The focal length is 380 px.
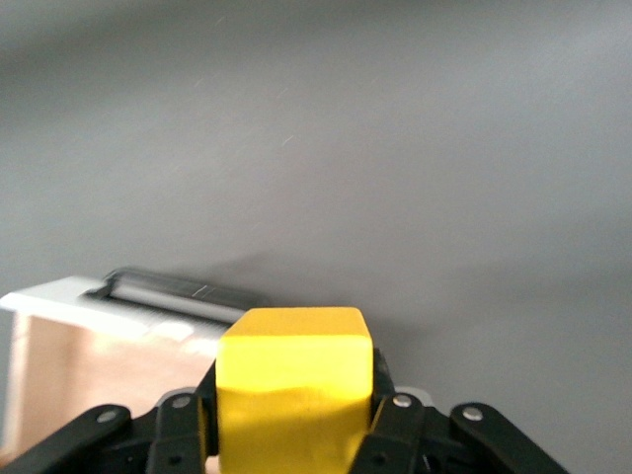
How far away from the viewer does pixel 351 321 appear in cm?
14.5

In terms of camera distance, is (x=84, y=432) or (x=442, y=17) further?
(x=442, y=17)

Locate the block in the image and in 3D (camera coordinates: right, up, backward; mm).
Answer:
(295, 396), at (-8, -52, -126)

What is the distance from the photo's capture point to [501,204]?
440 millimetres

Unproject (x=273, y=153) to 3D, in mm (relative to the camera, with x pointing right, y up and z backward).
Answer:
(-56, 104, -466)

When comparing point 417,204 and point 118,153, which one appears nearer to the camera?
point 417,204

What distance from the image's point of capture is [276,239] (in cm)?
48.3

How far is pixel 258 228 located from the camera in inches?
19.04

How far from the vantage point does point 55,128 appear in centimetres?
49.8

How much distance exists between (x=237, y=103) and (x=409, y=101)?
204mm

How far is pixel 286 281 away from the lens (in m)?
0.489

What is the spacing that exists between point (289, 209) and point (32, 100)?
370 mm

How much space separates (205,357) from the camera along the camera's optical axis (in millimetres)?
408

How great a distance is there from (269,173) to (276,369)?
0.370 meters

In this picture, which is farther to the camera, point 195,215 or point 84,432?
point 195,215

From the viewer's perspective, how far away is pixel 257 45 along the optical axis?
0.449m

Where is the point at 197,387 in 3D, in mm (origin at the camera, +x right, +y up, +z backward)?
(-41, -51, -130)

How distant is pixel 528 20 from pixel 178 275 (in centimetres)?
51.1
